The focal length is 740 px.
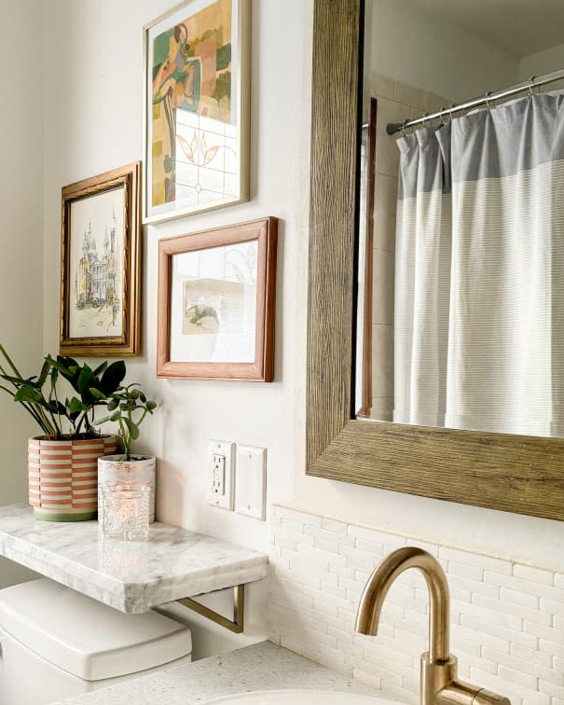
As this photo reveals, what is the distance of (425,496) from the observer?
0.91m

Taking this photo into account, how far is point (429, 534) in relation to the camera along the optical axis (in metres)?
0.93

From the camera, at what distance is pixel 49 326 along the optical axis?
1.81 metres

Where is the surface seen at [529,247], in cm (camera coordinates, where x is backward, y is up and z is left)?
(-82, 11, -26)

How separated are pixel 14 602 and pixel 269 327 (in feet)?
2.44

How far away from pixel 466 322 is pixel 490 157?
187 millimetres

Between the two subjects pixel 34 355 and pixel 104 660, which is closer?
pixel 104 660

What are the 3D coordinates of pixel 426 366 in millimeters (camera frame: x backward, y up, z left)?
(-917, -18, -176)

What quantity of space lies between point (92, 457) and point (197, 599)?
1.13 ft

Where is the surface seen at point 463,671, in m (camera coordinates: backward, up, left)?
(-0.86, -0.37, -0.21)

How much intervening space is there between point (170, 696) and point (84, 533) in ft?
1.50

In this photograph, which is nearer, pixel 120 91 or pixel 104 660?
pixel 104 660

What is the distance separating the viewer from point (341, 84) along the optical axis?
40.9 inches

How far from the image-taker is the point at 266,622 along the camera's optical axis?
115cm

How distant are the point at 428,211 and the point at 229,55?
52 cm

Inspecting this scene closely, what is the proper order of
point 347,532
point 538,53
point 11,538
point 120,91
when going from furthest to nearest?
1. point 120,91
2. point 11,538
3. point 347,532
4. point 538,53

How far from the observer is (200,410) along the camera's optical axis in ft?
4.30

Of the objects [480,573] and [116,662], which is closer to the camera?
[480,573]

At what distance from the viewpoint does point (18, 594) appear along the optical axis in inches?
55.9

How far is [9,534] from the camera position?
129 cm

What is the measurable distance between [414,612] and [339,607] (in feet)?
0.43

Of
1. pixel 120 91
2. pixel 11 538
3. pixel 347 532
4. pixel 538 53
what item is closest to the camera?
pixel 538 53

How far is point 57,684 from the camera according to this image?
1.21 m
